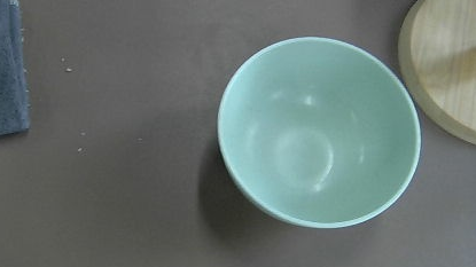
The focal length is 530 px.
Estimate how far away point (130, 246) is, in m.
0.382
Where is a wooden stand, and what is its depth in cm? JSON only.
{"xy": [469, 68], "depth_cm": 41.5}
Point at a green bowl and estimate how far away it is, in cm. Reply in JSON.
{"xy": [319, 125], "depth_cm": 39.4}
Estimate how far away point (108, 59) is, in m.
0.423
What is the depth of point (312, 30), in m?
0.434
